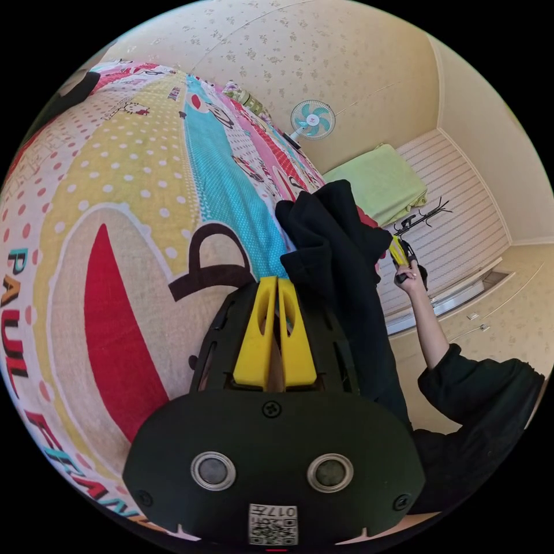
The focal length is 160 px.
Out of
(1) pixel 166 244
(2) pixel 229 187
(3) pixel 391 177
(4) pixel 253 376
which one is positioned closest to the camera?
(4) pixel 253 376

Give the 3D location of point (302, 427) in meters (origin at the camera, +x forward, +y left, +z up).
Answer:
(0.040, -0.007, -0.047)

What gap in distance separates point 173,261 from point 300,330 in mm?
86

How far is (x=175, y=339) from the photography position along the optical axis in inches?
2.96

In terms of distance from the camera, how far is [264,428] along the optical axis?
0.04 m

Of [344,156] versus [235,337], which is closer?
[235,337]

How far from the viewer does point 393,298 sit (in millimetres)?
2201

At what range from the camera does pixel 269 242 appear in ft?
0.60

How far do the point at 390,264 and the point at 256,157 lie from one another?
257.6cm

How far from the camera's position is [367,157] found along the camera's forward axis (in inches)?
66.34

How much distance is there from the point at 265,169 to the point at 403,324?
2213mm

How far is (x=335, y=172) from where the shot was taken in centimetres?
191.8

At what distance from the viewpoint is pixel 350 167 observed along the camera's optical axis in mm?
1816

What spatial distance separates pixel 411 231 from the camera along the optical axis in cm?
184.4

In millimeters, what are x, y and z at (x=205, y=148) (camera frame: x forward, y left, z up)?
(170, 106, 192)

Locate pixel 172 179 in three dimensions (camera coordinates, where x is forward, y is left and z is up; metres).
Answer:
(0.106, 0.094, 0.090)

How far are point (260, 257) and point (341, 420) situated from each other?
0.475ft

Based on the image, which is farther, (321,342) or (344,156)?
(344,156)

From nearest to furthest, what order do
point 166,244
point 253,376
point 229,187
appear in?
point 253,376 → point 166,244 → point 229,187

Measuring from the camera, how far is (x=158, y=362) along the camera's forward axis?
6.3 centimetres

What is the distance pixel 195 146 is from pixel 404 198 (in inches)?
96.62

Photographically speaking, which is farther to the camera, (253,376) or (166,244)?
(166,244)

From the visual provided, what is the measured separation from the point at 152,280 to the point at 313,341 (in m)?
0.09
